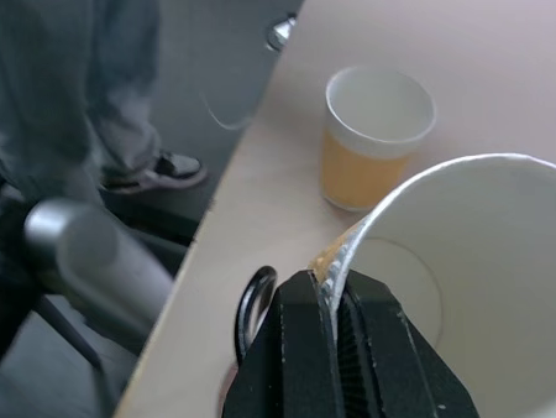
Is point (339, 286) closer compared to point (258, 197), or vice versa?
point (339, 286)

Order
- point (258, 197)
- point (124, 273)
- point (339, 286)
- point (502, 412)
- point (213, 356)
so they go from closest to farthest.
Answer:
point (339, 286) → point (502, 412) → point (213, 356) → point (258, 197) → point (124, 273)

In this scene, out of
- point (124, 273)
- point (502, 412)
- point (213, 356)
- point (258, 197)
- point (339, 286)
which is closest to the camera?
point (339, 286)

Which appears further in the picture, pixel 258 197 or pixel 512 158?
pixel 258 197

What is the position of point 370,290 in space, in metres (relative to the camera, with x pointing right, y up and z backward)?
(0.015, -0.013, -0.079)

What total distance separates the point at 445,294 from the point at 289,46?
0.378 meters

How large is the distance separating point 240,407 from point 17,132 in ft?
3.190

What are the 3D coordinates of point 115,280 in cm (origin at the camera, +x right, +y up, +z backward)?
(-15.5, -6.8, -46.0)

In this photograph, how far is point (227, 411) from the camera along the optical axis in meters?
0.061

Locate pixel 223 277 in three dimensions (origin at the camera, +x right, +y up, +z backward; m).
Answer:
(-0.037, -0.046, -0.325)

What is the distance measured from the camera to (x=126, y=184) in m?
1.322

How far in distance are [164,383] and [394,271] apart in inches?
7.33

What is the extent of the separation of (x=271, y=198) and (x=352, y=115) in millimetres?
84

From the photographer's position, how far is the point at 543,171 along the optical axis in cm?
9.2

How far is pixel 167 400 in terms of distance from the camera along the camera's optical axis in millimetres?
275

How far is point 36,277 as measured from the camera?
16.38 inches

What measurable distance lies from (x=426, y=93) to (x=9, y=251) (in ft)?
1.114

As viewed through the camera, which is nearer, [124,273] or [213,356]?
[213,356]

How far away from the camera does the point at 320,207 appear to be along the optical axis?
14.56 inches

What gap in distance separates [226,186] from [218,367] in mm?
138

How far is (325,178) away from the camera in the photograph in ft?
1.188

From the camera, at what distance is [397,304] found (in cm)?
7.5

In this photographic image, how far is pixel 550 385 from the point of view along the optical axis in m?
0.113
